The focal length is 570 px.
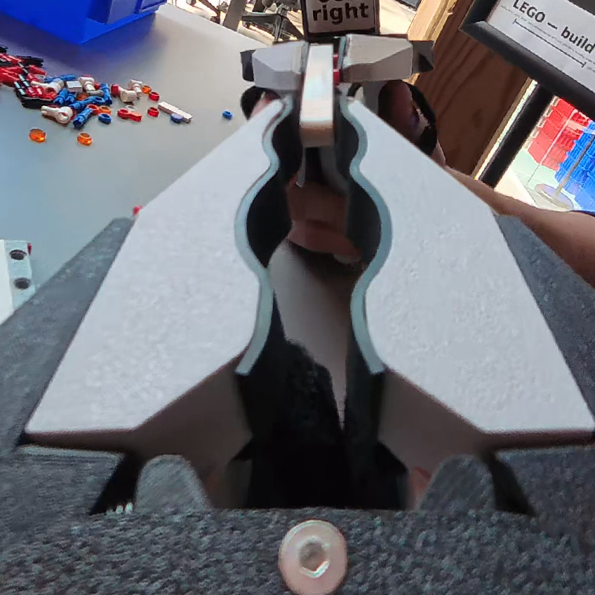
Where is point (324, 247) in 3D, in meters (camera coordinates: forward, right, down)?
(0.301, 0.015, -0.032)

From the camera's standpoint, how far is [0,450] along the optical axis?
69mm

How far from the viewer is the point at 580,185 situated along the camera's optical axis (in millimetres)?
3271

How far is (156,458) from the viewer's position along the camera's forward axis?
6.8cm

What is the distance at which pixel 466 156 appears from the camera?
0.836m

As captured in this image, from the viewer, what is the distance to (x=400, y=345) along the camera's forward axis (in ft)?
0.252

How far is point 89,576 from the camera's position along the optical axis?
5.6cm

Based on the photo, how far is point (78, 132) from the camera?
1.055 ft

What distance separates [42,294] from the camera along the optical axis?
8.5 cm

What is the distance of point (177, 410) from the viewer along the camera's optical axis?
71mm
